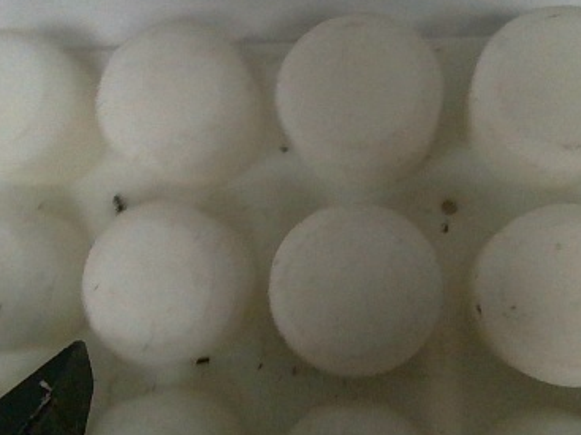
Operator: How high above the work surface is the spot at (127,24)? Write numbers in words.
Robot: zero inches
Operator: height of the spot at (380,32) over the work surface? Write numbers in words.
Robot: one inch
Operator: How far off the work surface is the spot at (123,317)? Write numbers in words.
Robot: one inch
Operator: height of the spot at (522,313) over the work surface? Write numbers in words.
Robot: one inch
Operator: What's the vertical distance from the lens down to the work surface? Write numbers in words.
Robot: four inches
